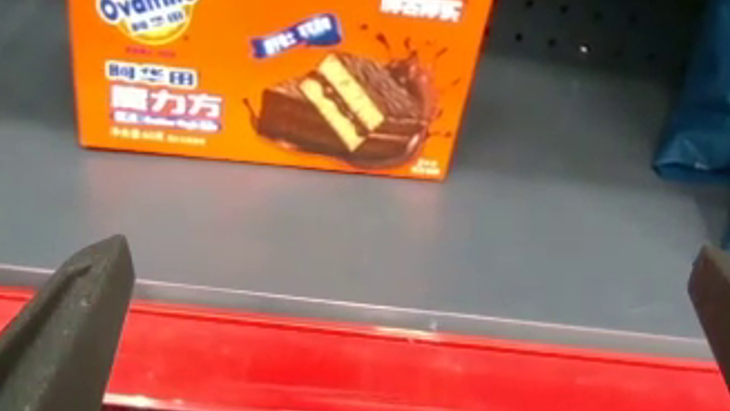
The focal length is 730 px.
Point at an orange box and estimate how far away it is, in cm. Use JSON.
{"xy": [275, 50], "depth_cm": 31.5}
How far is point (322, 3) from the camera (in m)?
0.303
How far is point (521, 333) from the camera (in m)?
0.287
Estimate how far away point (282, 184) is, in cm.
33.9
